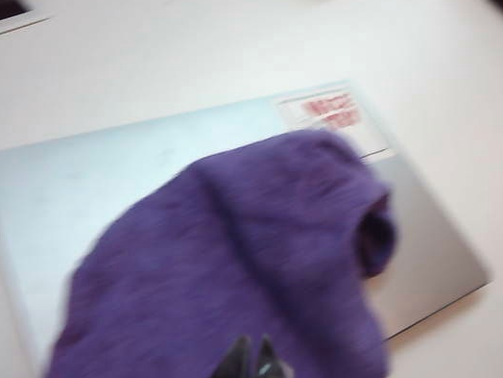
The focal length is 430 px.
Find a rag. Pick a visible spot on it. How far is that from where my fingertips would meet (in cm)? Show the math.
Where the fingertips would meet: at (254, 355), depth ≈ 9.5 cm
Rag: at (231, 265), depth ≈ 29.5 cm
Ahead = object depth − fingertip depth = 29.5 − 9.5 = 20.0 cm
Right of the fingertips ≈ -3.5 cm
Down from the fingertips ≈ 2.0 cm
Total distance = √(ahead² + right² + down²) = √(20.0² + (-3.5)² + 2.0²) = 20.4 cm
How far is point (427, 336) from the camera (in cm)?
34.0
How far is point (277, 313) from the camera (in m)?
0.281
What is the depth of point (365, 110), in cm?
42.6
